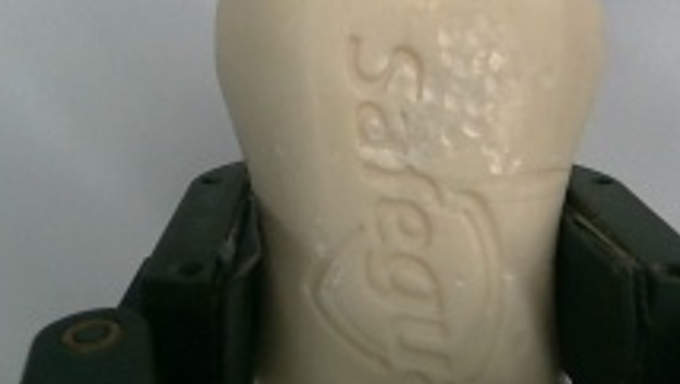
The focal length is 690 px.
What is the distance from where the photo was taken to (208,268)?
0.073 meters

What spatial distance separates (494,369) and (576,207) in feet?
0.078

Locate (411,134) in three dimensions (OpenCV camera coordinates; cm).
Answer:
(0.8, -0.6, 7.7)

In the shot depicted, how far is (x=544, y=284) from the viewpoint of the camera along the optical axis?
84mm

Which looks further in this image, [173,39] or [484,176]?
[173,39]

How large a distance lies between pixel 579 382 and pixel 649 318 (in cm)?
1.5

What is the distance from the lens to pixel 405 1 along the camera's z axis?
7.5 cm

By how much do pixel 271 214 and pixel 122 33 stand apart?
12.9cm

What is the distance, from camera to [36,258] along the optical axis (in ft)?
0.596

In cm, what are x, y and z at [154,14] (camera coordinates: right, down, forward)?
(-5.2, -5.0, 19.2)

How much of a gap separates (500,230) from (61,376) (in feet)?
0.158

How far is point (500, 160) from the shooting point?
0.257 feet

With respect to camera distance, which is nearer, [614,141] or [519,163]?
[519,163]

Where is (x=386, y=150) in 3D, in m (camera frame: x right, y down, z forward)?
(0.005, -0.005, 0.077)

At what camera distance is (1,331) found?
0.587ft

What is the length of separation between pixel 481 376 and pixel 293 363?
0.022 m

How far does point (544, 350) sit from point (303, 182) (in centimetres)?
3.6

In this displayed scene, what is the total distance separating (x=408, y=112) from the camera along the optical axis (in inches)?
3.00

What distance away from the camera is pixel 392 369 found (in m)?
0.079

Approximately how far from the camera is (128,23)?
19.1cm

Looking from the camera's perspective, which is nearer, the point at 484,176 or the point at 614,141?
the point at 484,176
